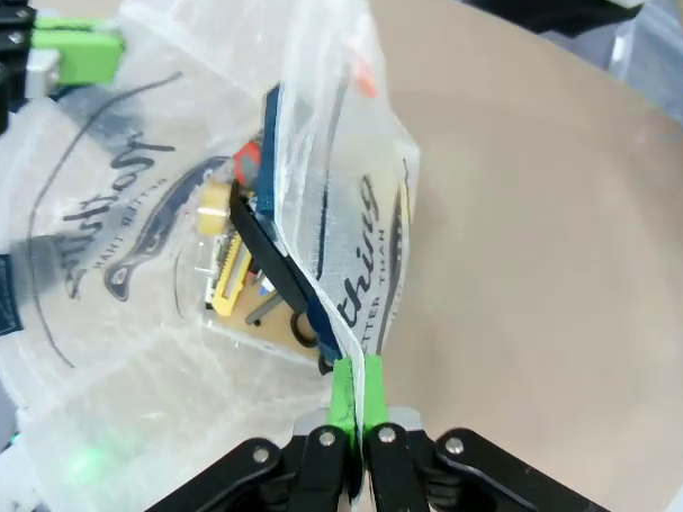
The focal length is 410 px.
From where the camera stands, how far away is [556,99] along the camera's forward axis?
36.4 centimetres

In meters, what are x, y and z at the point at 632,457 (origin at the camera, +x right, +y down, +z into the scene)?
(0.367, 0.250, 0.375)

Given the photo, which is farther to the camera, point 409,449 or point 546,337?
point 546,337

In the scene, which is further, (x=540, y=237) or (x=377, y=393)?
(x=540, y=237)

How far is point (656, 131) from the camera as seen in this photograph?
349 millimetres

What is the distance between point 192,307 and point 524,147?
36.7 cm

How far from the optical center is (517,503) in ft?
0.232

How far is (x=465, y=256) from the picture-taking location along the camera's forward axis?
388 mm

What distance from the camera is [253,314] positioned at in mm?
388

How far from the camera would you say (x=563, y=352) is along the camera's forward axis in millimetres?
382

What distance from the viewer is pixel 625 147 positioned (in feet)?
1.171

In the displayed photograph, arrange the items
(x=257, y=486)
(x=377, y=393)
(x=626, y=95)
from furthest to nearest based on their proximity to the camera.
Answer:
(x=626, y=95) → (x=377, y=393) → (x=257, y=486)

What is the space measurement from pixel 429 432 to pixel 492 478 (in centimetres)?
35.9

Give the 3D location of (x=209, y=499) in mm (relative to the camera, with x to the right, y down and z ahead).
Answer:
(-29, 54, 76)

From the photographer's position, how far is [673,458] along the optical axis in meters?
0.367

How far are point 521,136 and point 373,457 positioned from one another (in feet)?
1.223

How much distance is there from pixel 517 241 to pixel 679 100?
1.264 metres
